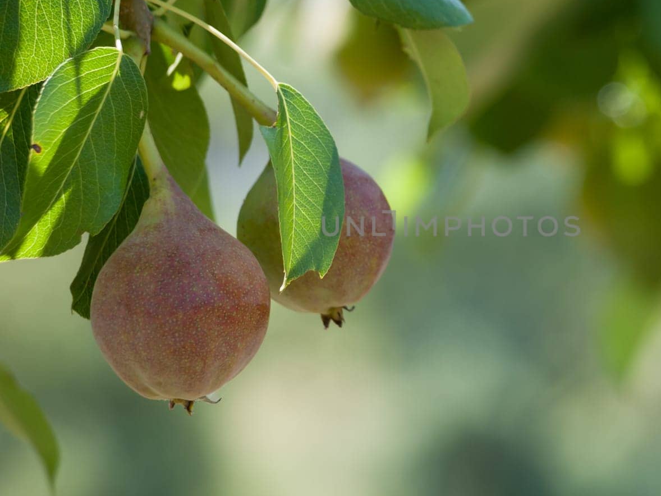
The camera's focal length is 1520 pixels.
Query: the pear at x=179, y=302 how wide
Result: Roughly 50 mm.
Query: Tell me the distance from the camera to the pear at x=179, y=302.
Result: Roughly 427 mm.
Query: Let me know the depth of the green leaf at x=304, y=184.
Result: Roughly 421 mm.
